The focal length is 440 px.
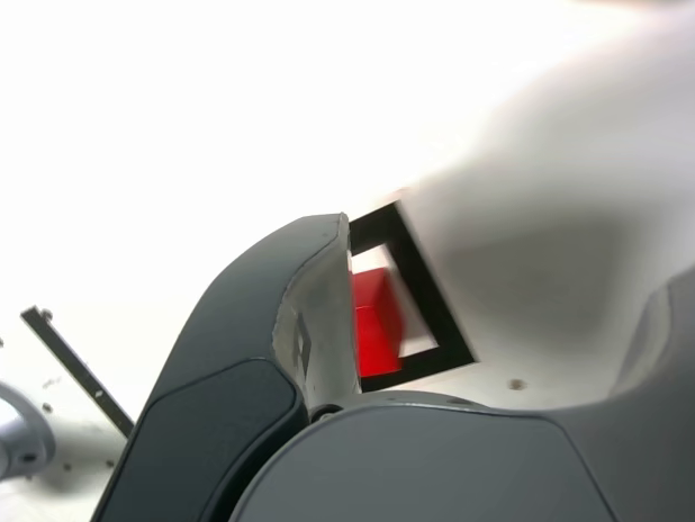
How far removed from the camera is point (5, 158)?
10.40 inches

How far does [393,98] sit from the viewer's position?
0.669ft

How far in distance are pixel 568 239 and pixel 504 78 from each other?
83 mm

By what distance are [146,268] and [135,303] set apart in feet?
0.10

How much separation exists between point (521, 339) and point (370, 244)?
0.10m

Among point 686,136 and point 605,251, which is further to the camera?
point 605,251

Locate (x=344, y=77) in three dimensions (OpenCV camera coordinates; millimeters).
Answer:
(-1, -86, 204)

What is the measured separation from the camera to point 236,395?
0.227 feet

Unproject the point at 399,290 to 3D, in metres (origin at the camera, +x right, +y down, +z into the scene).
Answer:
(0.029, 0.017, 0.246)

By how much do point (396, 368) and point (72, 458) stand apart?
13.28 inches

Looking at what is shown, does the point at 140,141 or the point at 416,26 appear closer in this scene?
the point at 416,26

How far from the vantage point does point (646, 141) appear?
19.0cm

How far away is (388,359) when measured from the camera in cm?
21.6

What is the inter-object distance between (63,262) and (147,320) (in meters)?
0.07

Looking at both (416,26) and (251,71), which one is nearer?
(416,26)

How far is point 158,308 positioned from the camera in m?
0.29

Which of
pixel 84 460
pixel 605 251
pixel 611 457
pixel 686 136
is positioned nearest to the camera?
pixel 611 457

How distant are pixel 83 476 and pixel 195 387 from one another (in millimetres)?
424

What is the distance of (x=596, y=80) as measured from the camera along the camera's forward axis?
184mm

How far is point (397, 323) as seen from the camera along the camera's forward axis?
0.793 feet

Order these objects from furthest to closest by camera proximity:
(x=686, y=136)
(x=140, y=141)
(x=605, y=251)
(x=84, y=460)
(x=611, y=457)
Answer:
(x=84, y=460), (x=140, y=141), (x=605, y=251), (x=686, y=136), (x=611, y=457)

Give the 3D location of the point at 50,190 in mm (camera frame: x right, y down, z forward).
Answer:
(-184, -43, 268)

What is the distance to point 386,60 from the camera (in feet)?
0.65
